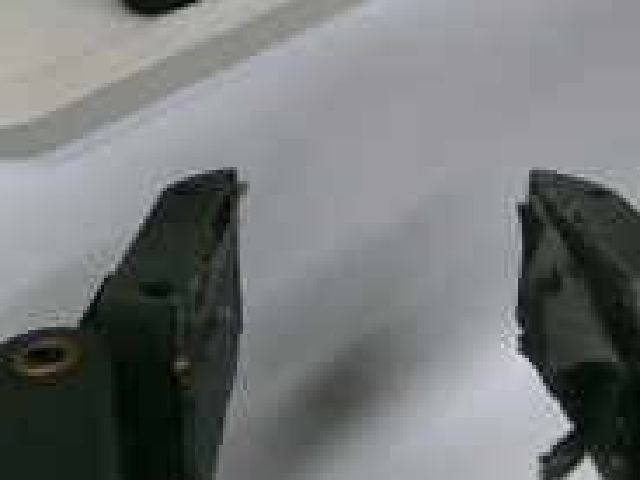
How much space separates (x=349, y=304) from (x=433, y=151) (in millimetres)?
38

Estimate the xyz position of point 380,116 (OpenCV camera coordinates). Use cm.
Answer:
(1.3, -2.6, 15.9)

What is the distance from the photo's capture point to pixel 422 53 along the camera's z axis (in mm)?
166

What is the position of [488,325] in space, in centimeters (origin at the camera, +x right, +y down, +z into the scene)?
(3.2, 1.6, 14.4)

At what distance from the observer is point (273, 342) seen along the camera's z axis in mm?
140

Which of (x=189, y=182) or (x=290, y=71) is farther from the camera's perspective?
(x=290, y=71)

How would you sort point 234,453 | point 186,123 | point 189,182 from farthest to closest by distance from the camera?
point 186,123, point 234,453, point 189,182

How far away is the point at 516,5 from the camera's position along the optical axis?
173 mm

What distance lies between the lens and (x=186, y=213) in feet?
0.29

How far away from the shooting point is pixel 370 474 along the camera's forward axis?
13.3cm

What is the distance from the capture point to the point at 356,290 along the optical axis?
0.474 ft

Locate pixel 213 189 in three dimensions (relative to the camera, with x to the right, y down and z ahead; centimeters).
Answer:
(-1.3, -0.6, 9.5)

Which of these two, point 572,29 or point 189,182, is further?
point 572,29

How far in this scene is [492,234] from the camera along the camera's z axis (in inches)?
5.96

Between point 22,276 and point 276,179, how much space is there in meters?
0.05

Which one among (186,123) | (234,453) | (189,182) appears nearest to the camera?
(189,182)

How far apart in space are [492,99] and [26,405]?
12.5 centimetres

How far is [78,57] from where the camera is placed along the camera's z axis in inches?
5.71

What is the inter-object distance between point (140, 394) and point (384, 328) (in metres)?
0.07

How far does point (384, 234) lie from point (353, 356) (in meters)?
0.03

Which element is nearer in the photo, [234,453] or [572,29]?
[234,453]

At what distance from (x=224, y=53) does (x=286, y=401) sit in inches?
2.81

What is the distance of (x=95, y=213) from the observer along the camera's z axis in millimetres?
145
